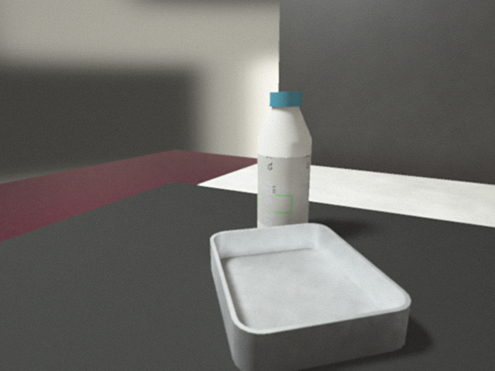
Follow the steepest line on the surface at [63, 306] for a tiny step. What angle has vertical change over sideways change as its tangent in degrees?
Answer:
approximately 0 deg
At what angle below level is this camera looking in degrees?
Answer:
approximately 15 deg
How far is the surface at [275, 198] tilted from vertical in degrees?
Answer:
approximately 0 deg
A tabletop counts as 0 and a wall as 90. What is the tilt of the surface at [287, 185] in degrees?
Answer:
approximately 90 deg
